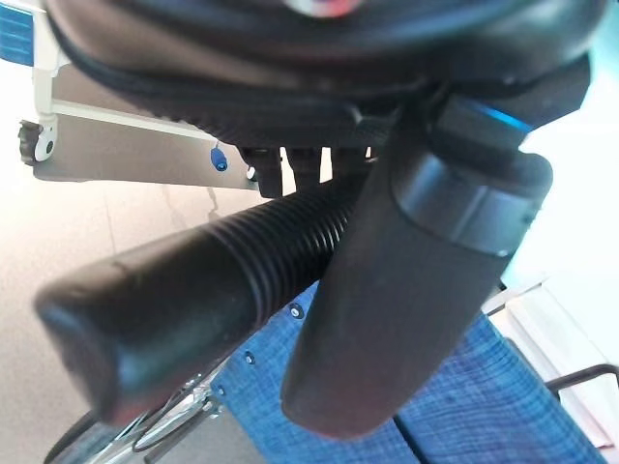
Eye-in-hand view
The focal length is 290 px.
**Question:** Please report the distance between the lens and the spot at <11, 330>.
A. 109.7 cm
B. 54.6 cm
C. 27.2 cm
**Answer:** B.

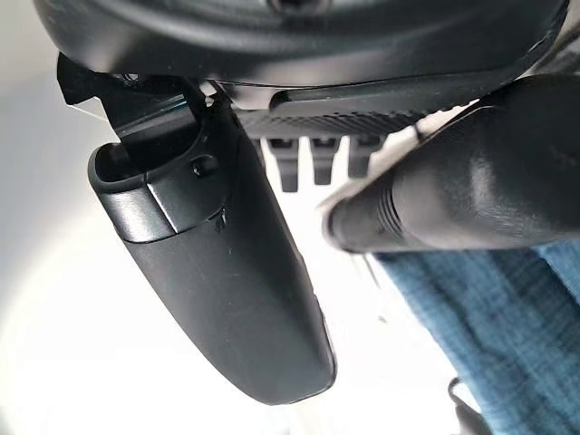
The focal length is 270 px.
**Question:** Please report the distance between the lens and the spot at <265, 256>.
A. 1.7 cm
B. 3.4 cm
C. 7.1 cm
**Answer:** C.

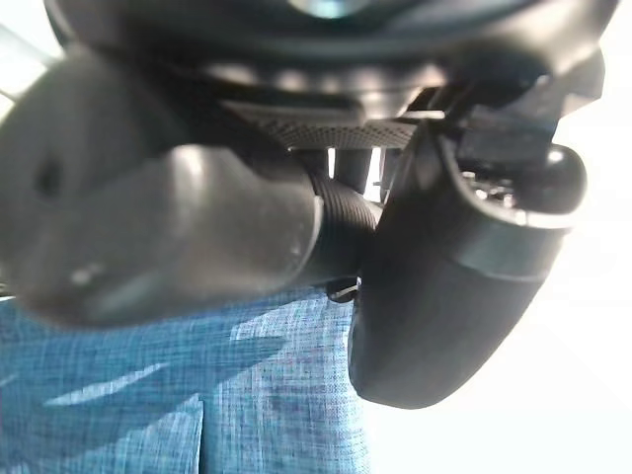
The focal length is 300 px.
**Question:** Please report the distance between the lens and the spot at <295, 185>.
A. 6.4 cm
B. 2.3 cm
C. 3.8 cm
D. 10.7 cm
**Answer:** A.

